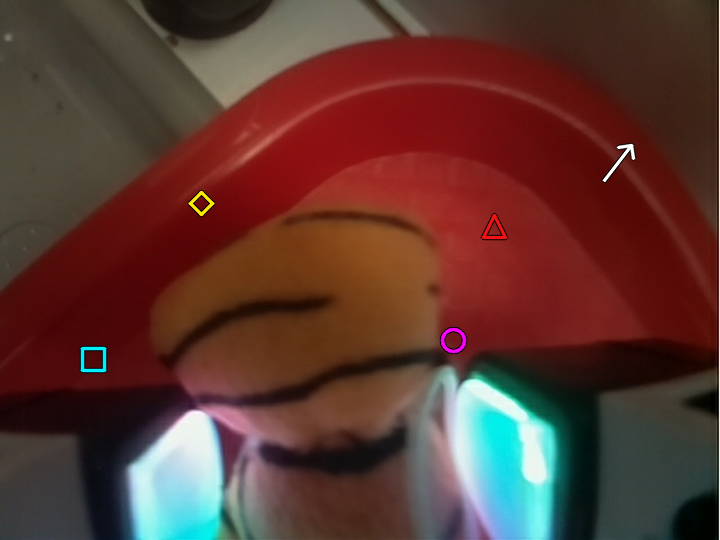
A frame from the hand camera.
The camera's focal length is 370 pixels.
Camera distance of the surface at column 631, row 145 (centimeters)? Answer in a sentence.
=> In camera coordinates, the surface at column 631, row 145 has a depth of 7.0 centimeters.
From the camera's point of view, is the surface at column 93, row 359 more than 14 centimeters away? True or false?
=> False
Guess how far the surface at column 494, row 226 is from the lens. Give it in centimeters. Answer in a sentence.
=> The camera is separated from the surface at column 494, row 226 by 8.3 centimeters.
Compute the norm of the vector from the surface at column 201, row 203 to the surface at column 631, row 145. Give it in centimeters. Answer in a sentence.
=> The direct distance between the surface at column 201, row 203 and the surface at column 631, row 145 works out to 8.5 centimeters.
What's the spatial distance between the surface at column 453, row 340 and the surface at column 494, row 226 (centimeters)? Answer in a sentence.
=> The vector from the surface at column 453, row 340 to the surface at column 494, row 226 has a length of 2.7 centimeters.
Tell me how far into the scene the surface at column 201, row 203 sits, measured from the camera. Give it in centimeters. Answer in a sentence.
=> The camera is separated from the surface at column 201, row 203 by 6.8 centimeters.
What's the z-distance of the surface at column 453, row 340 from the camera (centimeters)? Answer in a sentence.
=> In this image, the depth of the surface at column 453, row 340 is roughly 8.0 centimeters.
